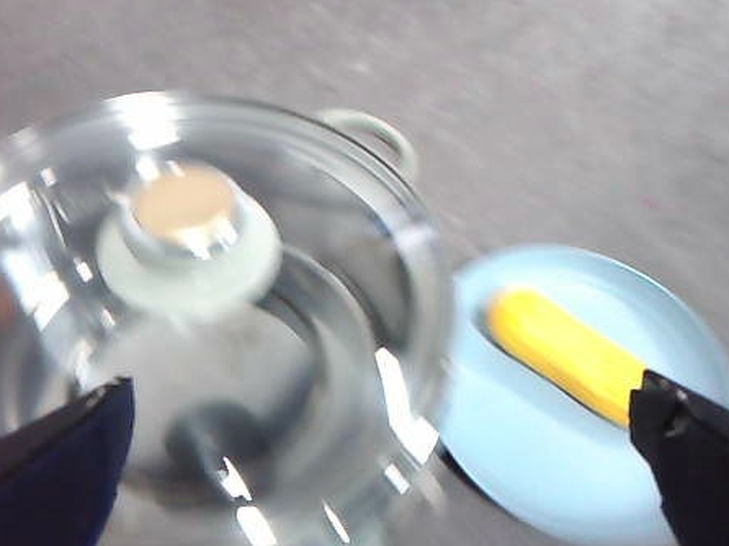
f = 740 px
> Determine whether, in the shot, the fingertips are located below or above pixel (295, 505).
above
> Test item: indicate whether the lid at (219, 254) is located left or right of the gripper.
left
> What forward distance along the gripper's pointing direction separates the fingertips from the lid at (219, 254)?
roughly 16 centimeters
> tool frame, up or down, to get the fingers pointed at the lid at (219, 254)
down
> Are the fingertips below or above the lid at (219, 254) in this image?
below
